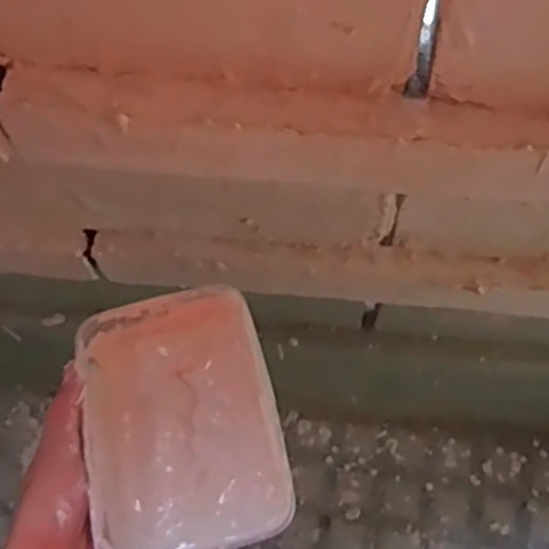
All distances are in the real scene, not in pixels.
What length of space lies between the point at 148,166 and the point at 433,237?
34.1cm

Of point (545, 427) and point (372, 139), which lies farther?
point (545, 427)

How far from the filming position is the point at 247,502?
17.74 inches

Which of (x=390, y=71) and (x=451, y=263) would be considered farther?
(x=451, y=263)

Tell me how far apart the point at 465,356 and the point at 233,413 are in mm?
704

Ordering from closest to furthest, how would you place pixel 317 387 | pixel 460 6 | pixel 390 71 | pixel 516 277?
pixel 460 6
pixel 390 71
pixel 516 277
pixel 317 387

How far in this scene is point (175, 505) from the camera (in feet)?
1.515

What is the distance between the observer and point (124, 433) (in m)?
0.490

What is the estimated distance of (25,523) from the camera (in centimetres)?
42.1

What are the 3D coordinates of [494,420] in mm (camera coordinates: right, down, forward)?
(475, 314, 1583)

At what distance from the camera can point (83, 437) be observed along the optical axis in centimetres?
45.5

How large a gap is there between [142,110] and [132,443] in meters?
0.256

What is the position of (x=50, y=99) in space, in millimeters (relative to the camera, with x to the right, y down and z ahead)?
(-171, -134, 578)

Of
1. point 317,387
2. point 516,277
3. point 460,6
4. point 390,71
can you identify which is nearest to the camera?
point 460,6

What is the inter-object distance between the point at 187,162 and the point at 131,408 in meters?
0.211

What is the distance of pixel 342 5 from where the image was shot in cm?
49.3

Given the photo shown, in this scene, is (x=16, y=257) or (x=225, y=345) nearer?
(x=225, y=345)

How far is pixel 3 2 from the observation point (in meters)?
0.554

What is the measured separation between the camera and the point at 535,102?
0.555 meters

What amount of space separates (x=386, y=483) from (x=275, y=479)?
1163 mm

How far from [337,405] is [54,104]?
1108 millimetres

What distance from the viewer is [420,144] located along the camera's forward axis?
564mm

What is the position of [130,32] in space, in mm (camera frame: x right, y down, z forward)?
(-108, -182, 563)
